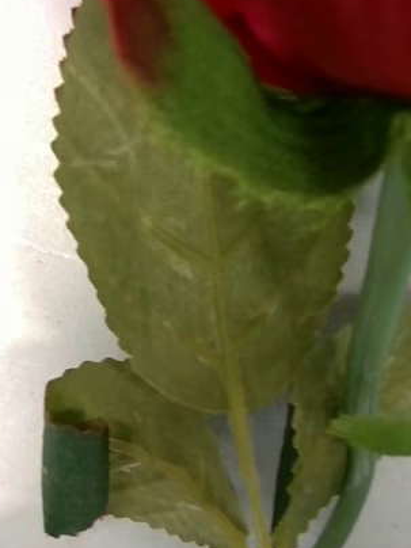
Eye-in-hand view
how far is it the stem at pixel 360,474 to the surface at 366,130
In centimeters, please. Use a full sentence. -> A string stretched from the stem at pixel 360,474 to the surface at 366,130 would measure 5.8 centimetres.
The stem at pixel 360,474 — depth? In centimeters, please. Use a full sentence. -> In this image, the depth of the stem at pixel 360,474 is roughly 9.2 centimetres.
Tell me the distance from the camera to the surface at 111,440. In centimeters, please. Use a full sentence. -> From where the picture was taken, the surface at 111,440 is about 8.5 centimetres away.
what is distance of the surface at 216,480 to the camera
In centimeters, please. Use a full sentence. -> Looking through the camera, the surface at 216,480 is about 9.0 centimetres away.
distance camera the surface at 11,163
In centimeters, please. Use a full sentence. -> From where the picture was taken, the surface at 11,163 is about 8.2 centimetres away.
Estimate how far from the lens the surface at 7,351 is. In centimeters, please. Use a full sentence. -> The camera sees the surface at 7,351 at a depth of 8.8 centimetres.
